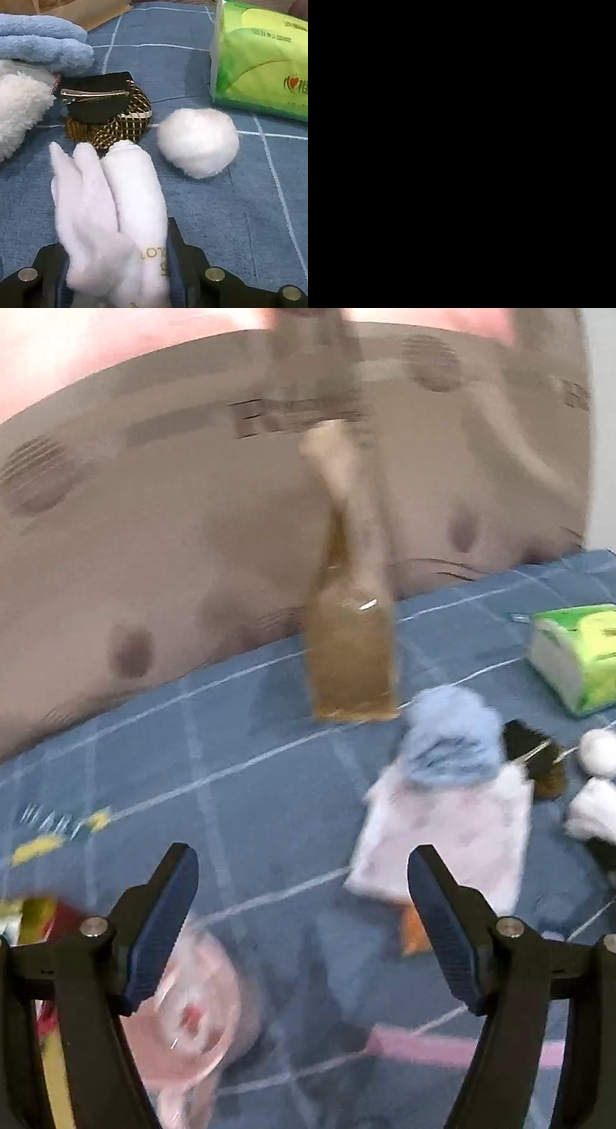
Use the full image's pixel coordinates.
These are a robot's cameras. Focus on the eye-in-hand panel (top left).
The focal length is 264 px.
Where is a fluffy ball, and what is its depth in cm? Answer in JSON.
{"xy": [198, 142], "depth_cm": 12.9}
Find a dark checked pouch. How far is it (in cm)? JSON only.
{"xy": [110, 110], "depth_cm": 16.3}
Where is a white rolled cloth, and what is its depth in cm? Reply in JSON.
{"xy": [110, 209], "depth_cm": 10.4}
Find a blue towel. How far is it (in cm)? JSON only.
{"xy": [16, 44], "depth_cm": 14.2}
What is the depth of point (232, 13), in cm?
15.3
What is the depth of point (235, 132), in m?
0.138
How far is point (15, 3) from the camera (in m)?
0.225
